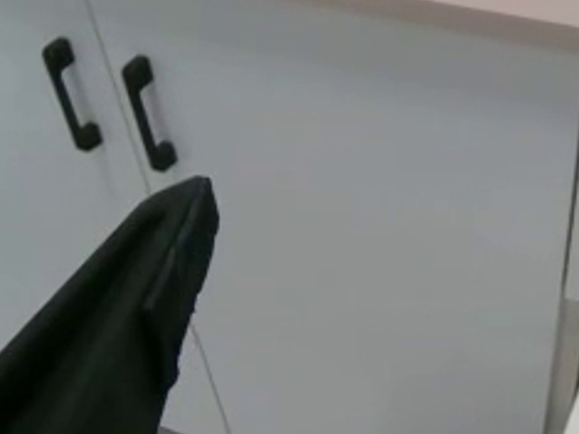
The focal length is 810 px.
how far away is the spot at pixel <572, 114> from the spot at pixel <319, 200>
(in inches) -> 9
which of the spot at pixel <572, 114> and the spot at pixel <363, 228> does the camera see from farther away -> spot at pixel <363, 228>
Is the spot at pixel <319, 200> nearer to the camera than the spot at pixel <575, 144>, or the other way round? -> spot at pixel <575, 144>
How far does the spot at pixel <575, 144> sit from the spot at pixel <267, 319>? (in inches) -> 15
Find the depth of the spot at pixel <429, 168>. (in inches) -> 23
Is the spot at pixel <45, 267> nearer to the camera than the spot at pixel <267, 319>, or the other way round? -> spot at pixel <267, 319>
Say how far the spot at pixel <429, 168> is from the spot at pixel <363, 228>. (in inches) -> 4
